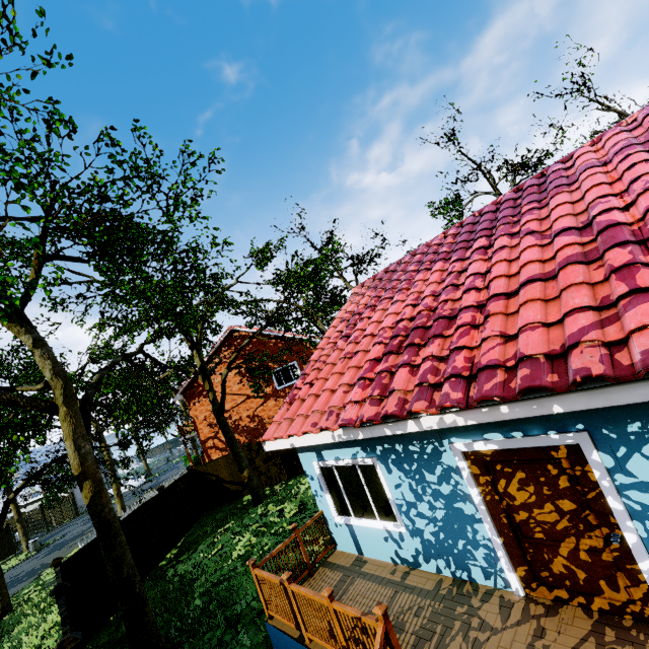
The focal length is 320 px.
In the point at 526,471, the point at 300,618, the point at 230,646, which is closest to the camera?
the point at 526,471

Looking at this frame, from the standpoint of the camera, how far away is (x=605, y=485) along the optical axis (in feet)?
11.9

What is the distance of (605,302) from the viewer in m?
3.57

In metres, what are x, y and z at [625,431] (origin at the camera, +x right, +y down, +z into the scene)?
(3.20, 1.14, 3.45)

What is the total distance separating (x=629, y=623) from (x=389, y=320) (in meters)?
5.35

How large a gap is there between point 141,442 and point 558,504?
1889 centimetres

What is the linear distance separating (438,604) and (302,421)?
366 centimetres

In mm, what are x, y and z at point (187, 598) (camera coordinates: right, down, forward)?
(-4006, 7997, 9461)

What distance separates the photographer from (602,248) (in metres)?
4.10

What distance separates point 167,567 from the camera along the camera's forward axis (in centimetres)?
1296

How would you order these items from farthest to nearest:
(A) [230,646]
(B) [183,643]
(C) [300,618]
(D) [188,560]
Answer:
(D) [188,560]
(B) [183,643]
(A) [230,646]
(C) [300,618]

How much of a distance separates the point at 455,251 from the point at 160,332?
11.8 m

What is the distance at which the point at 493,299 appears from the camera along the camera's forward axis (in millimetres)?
4969

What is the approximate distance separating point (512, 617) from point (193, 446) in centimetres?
3849

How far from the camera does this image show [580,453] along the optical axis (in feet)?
12.4

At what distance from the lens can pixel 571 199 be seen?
559 cm

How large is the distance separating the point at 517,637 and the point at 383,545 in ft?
8.81

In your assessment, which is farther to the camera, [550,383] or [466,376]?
[466,376]

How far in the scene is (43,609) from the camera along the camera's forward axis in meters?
13.0

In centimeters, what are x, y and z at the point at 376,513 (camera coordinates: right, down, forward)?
(103, 372, 638)

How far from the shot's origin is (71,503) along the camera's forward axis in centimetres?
3456

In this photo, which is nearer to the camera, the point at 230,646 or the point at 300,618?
the point at 300,618
